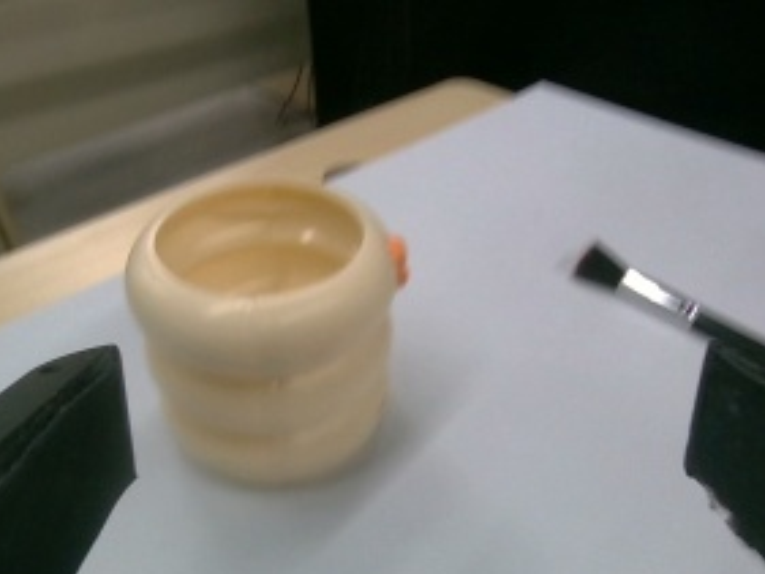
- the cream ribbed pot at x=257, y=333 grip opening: 9.7 centimeters
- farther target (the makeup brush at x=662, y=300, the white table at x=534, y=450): The makeup brush
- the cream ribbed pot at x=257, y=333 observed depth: 19.2 centimeters
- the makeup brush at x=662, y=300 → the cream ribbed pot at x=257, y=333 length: 26.0 centimeters
